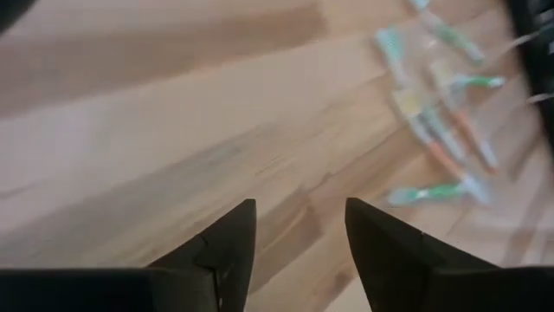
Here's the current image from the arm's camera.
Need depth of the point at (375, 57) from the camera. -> About 26.3cm from the camera.
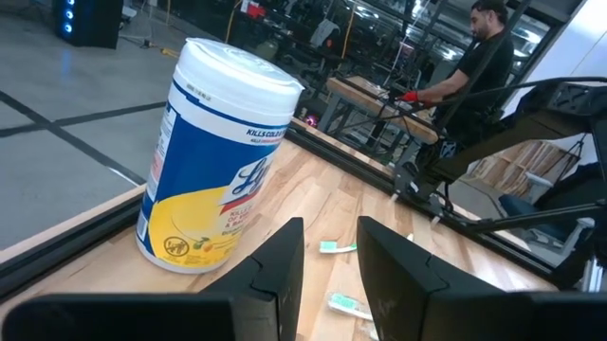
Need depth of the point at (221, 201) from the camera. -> About 28.1cm from the camera.
